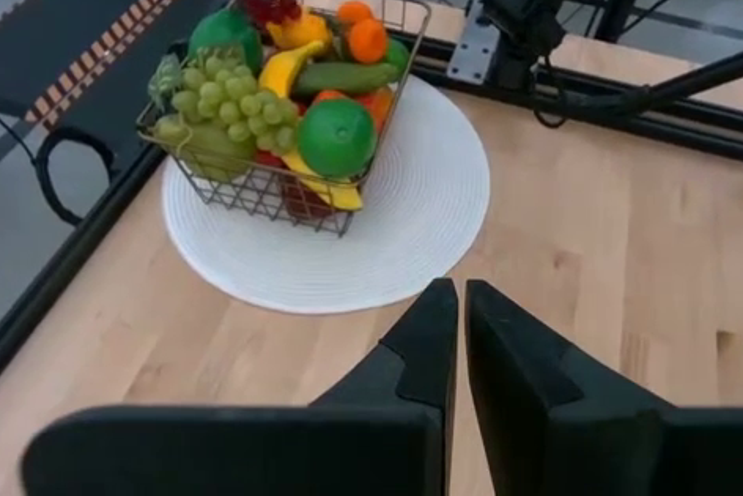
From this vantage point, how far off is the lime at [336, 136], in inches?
16.0

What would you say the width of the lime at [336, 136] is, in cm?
6.3

